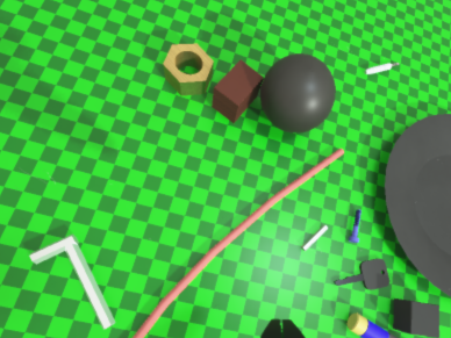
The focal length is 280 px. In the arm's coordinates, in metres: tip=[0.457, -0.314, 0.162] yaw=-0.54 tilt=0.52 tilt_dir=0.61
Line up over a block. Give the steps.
Block: at (416, 317)
Going straight down, the gripper lands at: (246, 301)
Gap right in the image ≈ 0.143 m
Gap up in the image ≈ -0.010 m
Image right, in the arm's axes = (cos(yaw), sin(yaw)) = (cos(-0.54), sin(-0.54)) = (0.858, -0.514)
Image up, in the arm's axes = (-sin(yaw), cos(yaw)) = (0.514, 0.858)
Move = gap right * image right + gap up * image up = 0.143 * (0.858, -0.514) + (-0.010) * (0.514, 0.858) = (0.118, -0.082) m
New position = tip + move = (0.457, -0.314) + (0.118, -0.082) = (0.575, -0.396) m
Distance to move = sqrt(0.118^2 + (-0.082)^2) = 0.144 m
Lined up before moving (within 0.02 m)? 0.144 >= 0.02, so no
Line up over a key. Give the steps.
Key: at (369, 275)
Going straight down, the gripper lands at: (246, 301)
Gap right in the image ≈ 0.113 m
Gap up in the image ≈ 0.023 m
Image right, in the arm's axes = (cos(yaw), sin(yaw)) = (cos(-0.54), sin(-0.54)) = (0.858, -0.514)
Image up, in the arm's axes = (-sin(yaw), cos(yaw)) = (0.514, 0.858)
Move = gap right * image right + gap up * image up = 0.113 * (0.858, -0.514) + 0.023 * (0.514, 0.858) = (0.109, -0.038) m
New position = tip + move = (0.457, -0.314) + (0.109, -0.038) = (0.566, -0.352) m
Distance to move = sqrt(0.109^2 + (-0.038)^2) = 0.115 m
Lined up before moving (within 0.02 m)? 0.115 >= 0.02, so no
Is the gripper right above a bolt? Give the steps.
Bolt: at (355, 229)
Going straight down, the gripper lands at: (246, 301)
Gap right in the image ≈ 0.099 m
Gap up in the image ≈ 0.065 m
Image right, in the arm's axes = (cos(yaw), sin(yaw)) = (cos(-0.54), sin(-0.54)) = (0.858, -0.514)
Image up, in the arm's axes = (-sin(yaw), cos(yaw)) = (0.514, 0.858)
Move = gap right * image right + gap up * image up = 0.099 * (0.858, -0.514) + 0.065 * (0.514, 0.858) = (0.118, 0.005) m
New position = tip + move = (0.457, -0.314) + (0.118, 0.005) = (0.575, -0.309) m
Distance to move = sqrt(0.118^2 + 0.005^2) = 0.118 m
Lined up (within 0.02 m)? 0.118 >= 0.02, so no
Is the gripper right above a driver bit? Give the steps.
Driver bit: at (314, 237)
Going straight down, the gripper lands at: (246, 301)
Gap right in the image ≈ 0.060 m
Gap up in the image ≈ 0.056 m
Image right, in the arm's axes = (cos(yaw), sin(yaw)) = (cos(-0.54), sin(-0.54)) = (0.858, -0.514)
Image up, in the arm's axes = (-sin(yaw), cos(yaw)) = (0.514, 0.858)
Move = gap right * image right + gap up * image up = 0.060 * (0.858, -0.514) + 0.056 * (0.514, 0.858) = (0.080, 0.017) m
New position = tip + move = (0.457, -0.314) + (0.080, 0.017) = (0.537, -0.297) m
Distance to move = sqrt(0.080^2 + 0.017^2) = 0.082 m
Lined up (within 0.02 m)? 0.082 >= 0.02, so no
